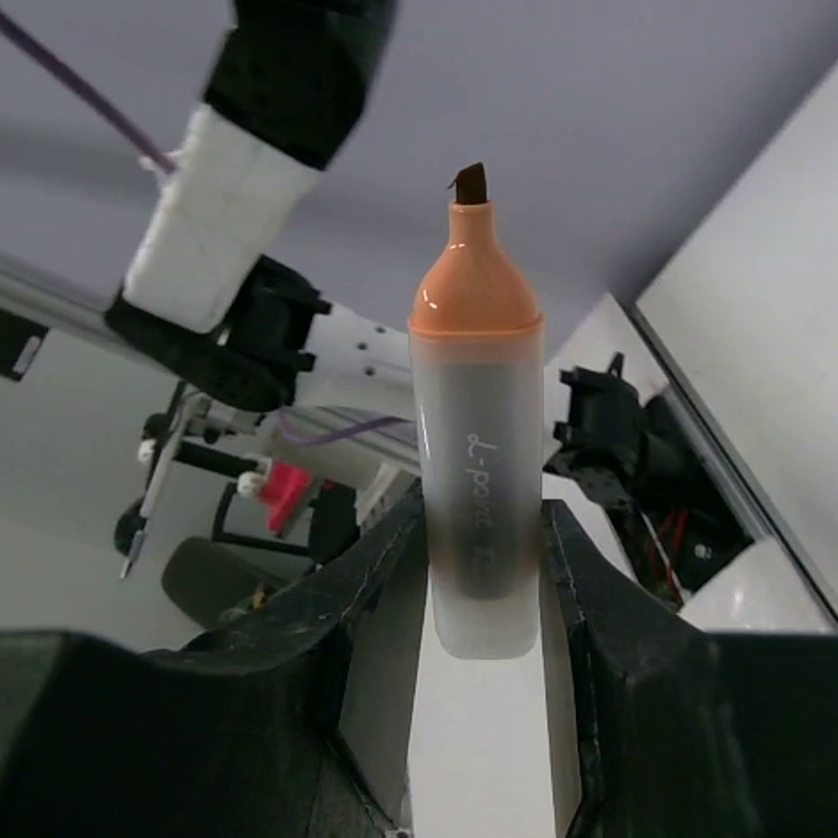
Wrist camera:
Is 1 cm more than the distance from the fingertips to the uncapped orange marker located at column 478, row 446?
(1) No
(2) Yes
(1) No
